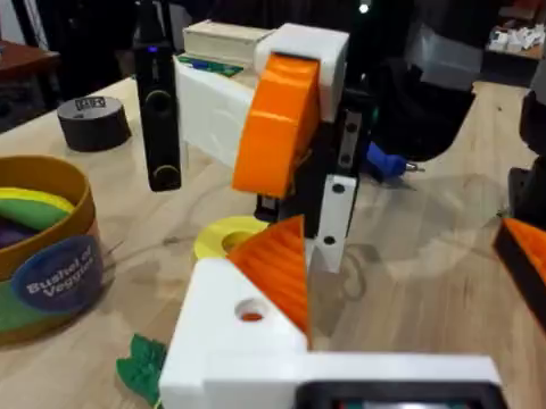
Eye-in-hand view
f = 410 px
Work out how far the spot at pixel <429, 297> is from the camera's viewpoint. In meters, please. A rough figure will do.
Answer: Around 0.37 meters.
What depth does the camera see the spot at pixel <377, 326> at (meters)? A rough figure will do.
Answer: Estimated at 0.34 meters.
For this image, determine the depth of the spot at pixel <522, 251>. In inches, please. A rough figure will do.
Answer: Looks like 7 inches.
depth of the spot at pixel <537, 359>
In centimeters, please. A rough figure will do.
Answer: The camera is 31 centimeters from the spot at pixel <537, 359>.
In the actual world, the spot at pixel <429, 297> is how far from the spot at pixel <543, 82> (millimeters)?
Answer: The distance is about 234 millimeters.
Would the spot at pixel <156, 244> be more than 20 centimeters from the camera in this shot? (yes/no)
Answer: yes
